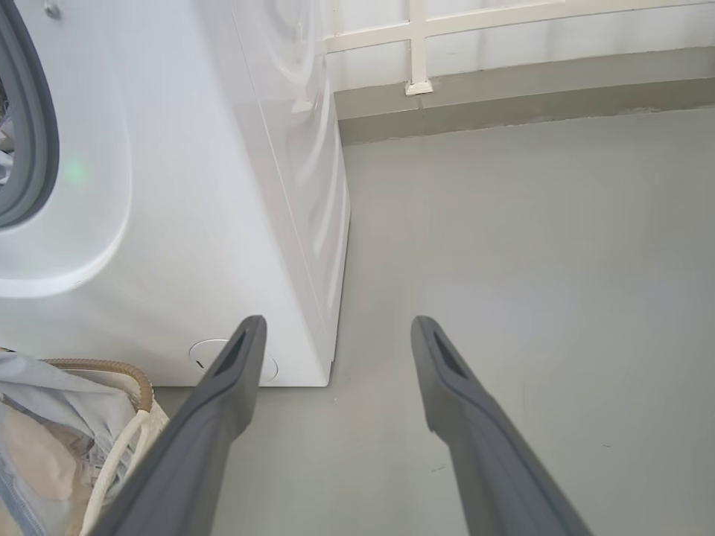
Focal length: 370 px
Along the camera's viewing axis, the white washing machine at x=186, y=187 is 24.8 centimetres out.
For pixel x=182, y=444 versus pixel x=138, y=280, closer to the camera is pixel x=182, y=444.
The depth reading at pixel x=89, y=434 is 35.3 centimetres.
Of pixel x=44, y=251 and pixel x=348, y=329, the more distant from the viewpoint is pixel x=348, y=329.
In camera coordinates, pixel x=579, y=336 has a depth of 46.9 centimetres.
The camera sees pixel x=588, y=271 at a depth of 54.0 centimetres.
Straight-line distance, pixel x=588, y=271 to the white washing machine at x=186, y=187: 53.5 centimetres.
